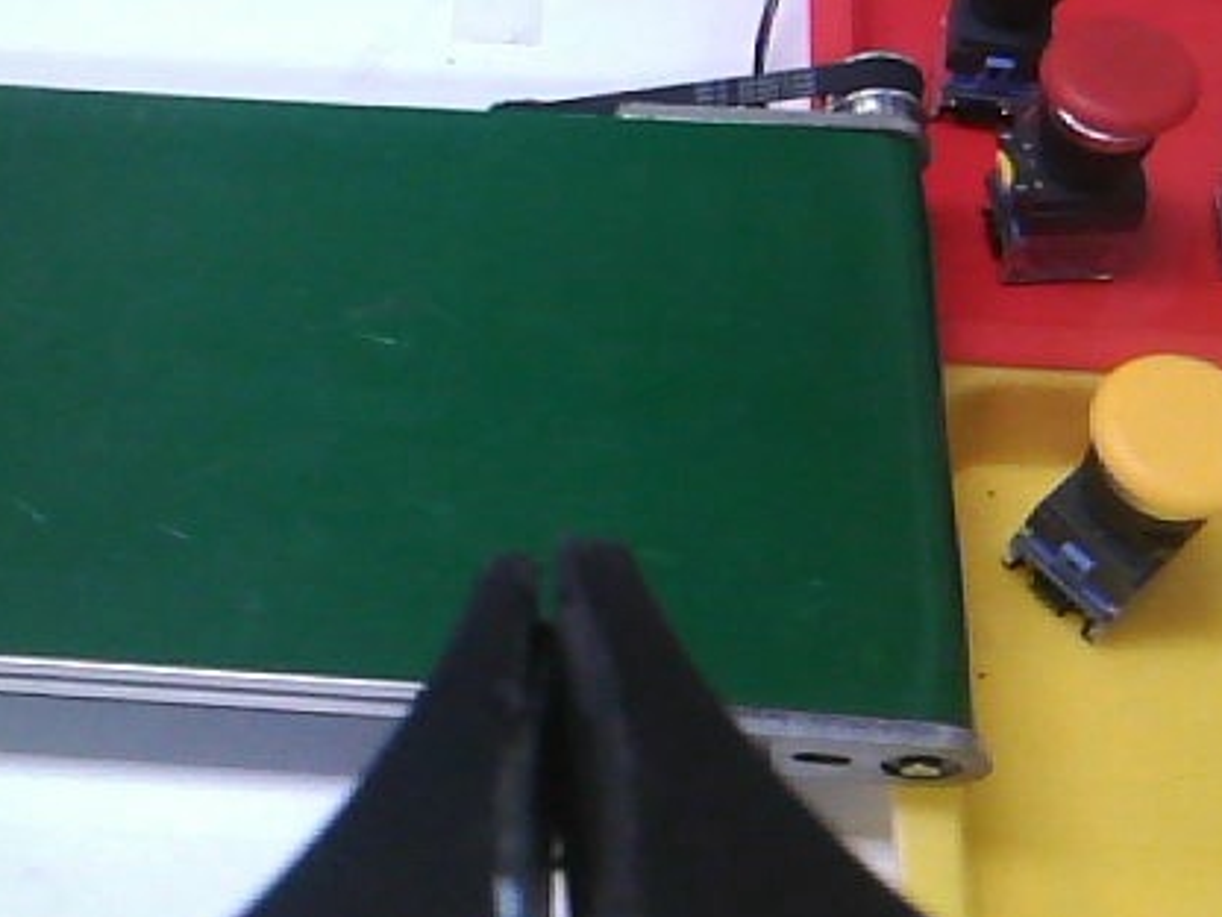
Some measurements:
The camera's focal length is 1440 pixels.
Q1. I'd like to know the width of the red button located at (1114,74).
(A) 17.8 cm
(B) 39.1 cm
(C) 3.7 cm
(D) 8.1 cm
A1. (C)

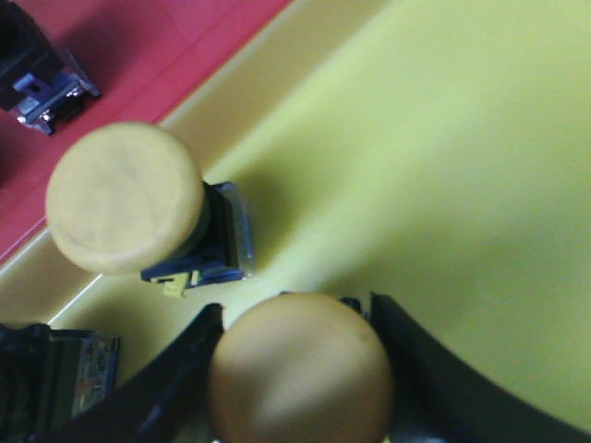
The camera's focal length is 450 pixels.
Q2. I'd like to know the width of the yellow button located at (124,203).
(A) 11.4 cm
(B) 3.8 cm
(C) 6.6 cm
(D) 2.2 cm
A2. (B)

